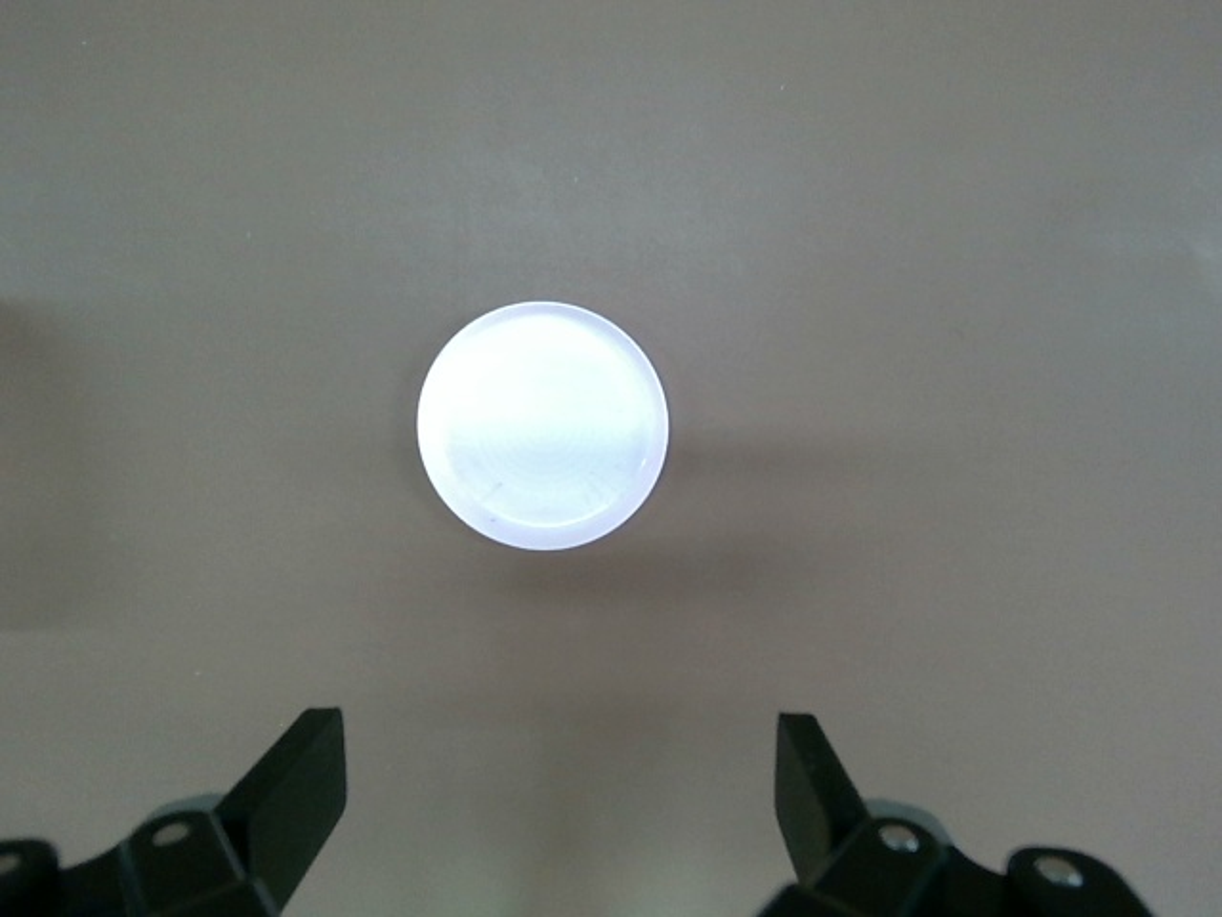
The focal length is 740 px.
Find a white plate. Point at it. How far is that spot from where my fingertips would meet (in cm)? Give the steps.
Where the fingertips would meet: pixel (567, 730), depth ≈ 16.4 cm
White plate: pixel (543, 425), depth ≈ 55.9 cm
Ahead = object depth - fingertip depth = 55.9 - 16.4 = 39.5 cm
Right of the fingertips ≈ -4.4 cm
Down from the fingertips ≈ -8.7 cm
Total distance = √(ahead² + right² + down²) = √(39.5² + (-4.4)² + (-8.7)²) = 40.7 cm
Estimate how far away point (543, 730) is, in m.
0.609
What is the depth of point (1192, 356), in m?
0.562
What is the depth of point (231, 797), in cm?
11.7
